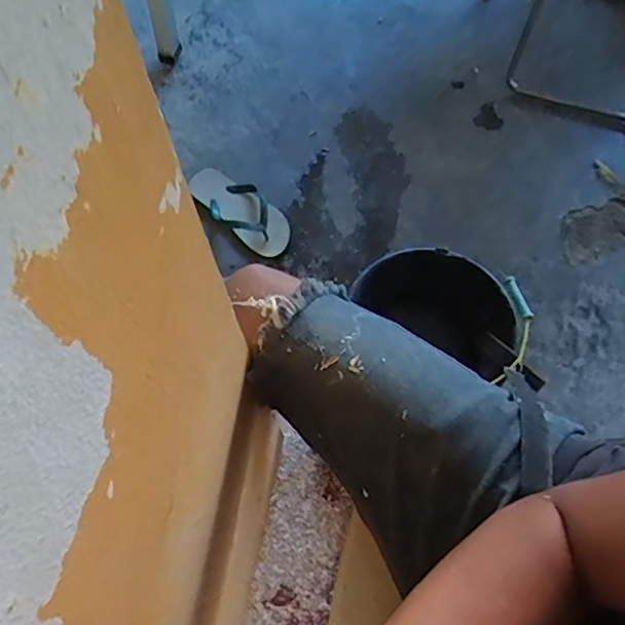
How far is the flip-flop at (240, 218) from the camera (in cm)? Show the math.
Edge pixels: (197, 171), (286, 248)
Physical size ≈ 25.2 cm
Size in the image = √((286 − 197)² + (248 − 171)²) = 118 px
Focal length ≈ 570 px
Distance = focal length × physical size / size in the image = 570 × 25.2 / 118 = 121.7 cm
